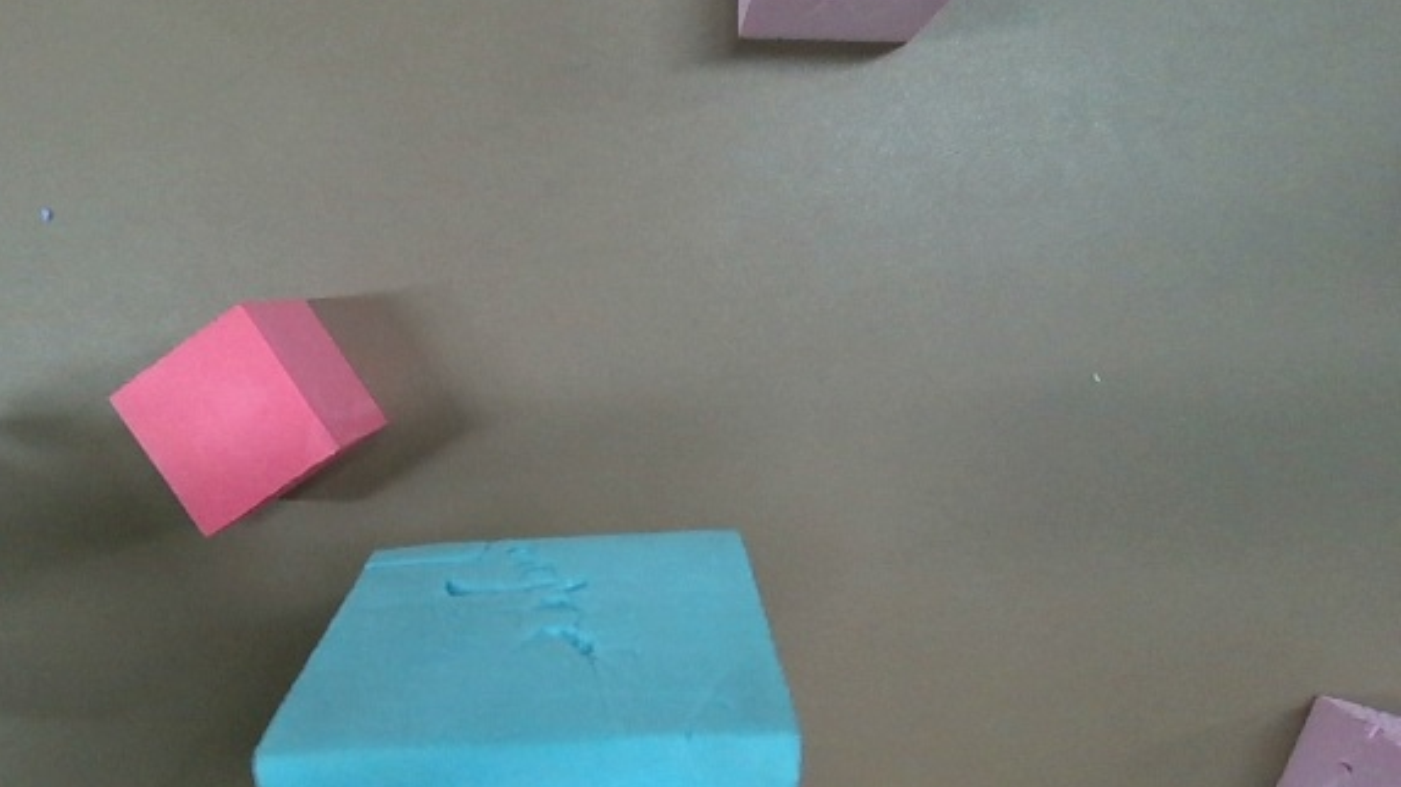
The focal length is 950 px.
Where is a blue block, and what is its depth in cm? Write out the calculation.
Location: (529, 754)
Opposite edges: (257, 777), (798, 777)
Apparent size = 798 - 257 = 541 px
True size: about 6.0 cm
Distance from the camera = focal length * true size / apparent size = 950 * 6.0 / 541 = 10.5 cm
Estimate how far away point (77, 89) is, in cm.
36.9
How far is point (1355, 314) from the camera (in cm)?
35.0
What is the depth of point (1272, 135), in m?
0.342
